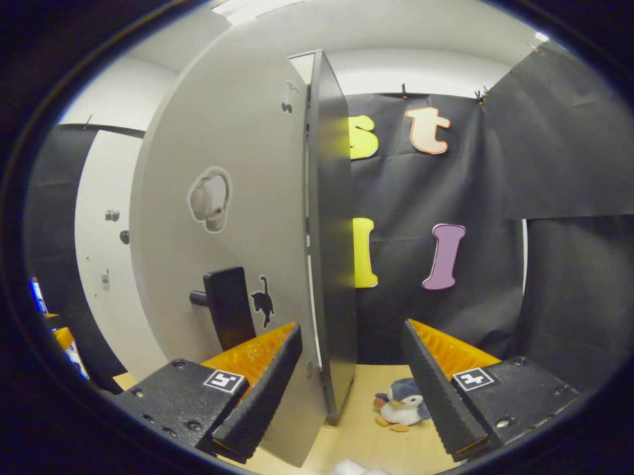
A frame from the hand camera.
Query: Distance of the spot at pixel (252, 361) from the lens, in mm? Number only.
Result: 92
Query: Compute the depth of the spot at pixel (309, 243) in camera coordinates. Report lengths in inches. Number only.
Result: 12.2
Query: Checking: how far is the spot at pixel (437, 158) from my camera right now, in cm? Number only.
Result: 67.8
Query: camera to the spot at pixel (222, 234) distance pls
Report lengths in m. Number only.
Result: 0.160
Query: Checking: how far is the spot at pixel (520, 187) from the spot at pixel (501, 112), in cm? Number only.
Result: 37.1
